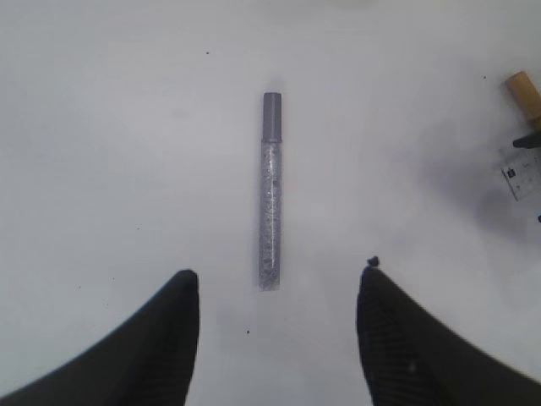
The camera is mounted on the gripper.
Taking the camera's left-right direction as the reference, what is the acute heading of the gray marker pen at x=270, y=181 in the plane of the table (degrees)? 89
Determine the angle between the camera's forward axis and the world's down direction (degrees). 6
